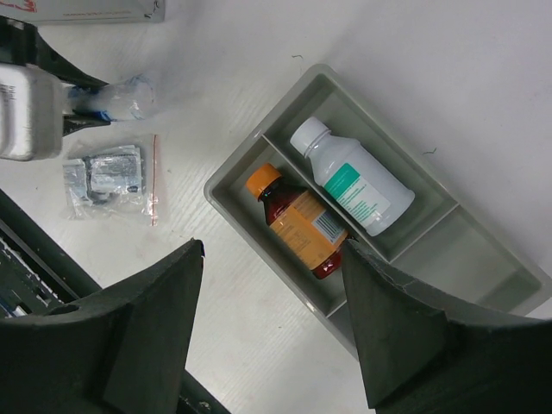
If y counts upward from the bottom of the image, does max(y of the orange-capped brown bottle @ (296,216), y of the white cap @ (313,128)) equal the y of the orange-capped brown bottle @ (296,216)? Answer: no
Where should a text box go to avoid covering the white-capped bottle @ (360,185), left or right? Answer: left
